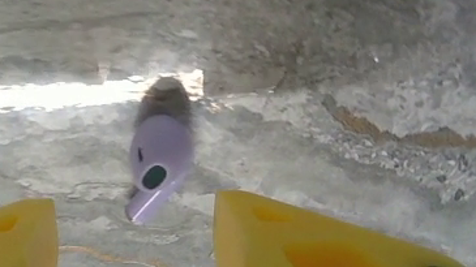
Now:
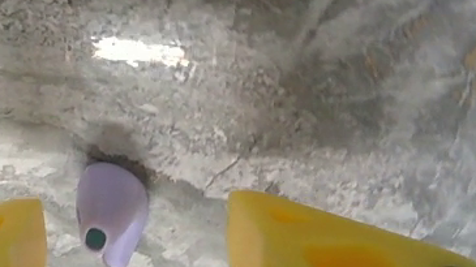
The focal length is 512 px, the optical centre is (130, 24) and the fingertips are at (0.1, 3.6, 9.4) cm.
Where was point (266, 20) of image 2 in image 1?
out of view
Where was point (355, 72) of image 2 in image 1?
out of view
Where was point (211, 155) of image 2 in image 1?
[259, 73]
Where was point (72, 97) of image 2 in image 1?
[117, 35]
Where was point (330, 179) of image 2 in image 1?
[384, 79]
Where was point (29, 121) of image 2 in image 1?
[85, 68]
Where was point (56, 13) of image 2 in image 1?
out of view
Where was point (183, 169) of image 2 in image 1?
[235, 94]
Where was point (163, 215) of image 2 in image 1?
[228, 148]
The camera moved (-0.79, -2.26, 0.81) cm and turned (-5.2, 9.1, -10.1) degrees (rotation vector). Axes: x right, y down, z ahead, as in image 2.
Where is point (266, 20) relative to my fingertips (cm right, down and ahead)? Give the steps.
Same point in image 1: out of view, so can't triangulate
Depth ≈ 8.6 cm
Right of the camera = (x - centre x) · depth / focal length = (266 - 130) · 8.6 / 512 = 2.3 cm
Down from the camera = (y - centre y) · depth / focal length = (20 - 24) · 8.6 / 512 = -0.1 cm
From the fingertips = (right, down, depth) - fingertips = (2.3, -0.1, 8.6) - (0.1, 3.6, 9.4) = (2.2, -3.7, -0.8) cm
Between the fingers? no
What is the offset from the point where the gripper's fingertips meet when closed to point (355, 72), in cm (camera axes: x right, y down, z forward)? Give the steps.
Same point in image 1: out of view, so can't triangulate
Depth ≈ 9.1 cm
Right of the camera = (x - centre x) · depth / focal length = (355 - 130) · 9.1 / 512 = 4.0 cm
Down from the camera = (y - centre y) · depth / focal length = (72 - 24) · 9.1 / 512 = 0.9 cm
From the fingertips = (right, down, depth) - fingertips = (4.0, 0.9, 9.1) - (0.1, 3.6, 9.4) = (3.9, -2.7, -0.3) cm
Between the fingers? no
